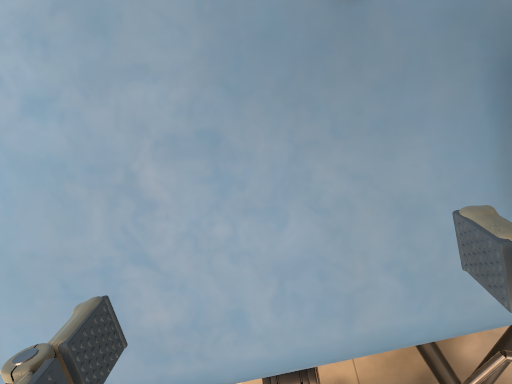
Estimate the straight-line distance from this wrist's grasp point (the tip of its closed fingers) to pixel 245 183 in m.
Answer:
0.22

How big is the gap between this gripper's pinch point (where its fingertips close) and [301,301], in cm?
25.0

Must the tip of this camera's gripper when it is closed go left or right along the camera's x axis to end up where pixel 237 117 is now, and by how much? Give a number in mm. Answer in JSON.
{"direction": "left", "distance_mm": 25}

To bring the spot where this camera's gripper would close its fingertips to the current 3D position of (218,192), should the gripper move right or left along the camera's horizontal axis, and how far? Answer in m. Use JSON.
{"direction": "left", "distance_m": 0.043}

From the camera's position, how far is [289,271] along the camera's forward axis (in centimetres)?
39.9

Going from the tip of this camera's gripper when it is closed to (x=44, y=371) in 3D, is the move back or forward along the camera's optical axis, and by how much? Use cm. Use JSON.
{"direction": "back", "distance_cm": 4.0}

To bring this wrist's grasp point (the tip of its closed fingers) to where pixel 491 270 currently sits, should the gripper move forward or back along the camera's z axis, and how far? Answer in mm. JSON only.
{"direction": "back", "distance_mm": 34}

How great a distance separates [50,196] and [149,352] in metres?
0.18

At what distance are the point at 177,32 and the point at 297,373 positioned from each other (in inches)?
22.71

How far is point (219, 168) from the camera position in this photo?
378 mm

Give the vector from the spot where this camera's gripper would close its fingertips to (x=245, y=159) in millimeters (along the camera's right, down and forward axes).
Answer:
(-19, -65, 206)

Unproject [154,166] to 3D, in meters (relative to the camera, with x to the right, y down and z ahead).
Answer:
(-0.091, -0.023, 0.380)

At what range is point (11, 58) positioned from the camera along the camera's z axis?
14.27 inches

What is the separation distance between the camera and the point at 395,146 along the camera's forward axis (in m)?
0.37

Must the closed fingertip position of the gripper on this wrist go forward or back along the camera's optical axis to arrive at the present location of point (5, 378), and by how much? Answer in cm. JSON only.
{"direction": "back", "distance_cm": 3.6}

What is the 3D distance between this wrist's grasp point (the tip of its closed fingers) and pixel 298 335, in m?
0.27

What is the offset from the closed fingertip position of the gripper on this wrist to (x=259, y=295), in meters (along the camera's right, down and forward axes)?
(-0.006, 0.064, 0.239)

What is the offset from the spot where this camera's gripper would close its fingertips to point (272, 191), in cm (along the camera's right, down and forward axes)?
(0.5, -3.6, 21.2)

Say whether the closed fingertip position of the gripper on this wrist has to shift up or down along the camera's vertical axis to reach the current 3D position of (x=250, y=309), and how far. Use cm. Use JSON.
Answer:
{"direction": "down", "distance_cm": 7.9}

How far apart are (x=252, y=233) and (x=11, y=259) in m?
0.24
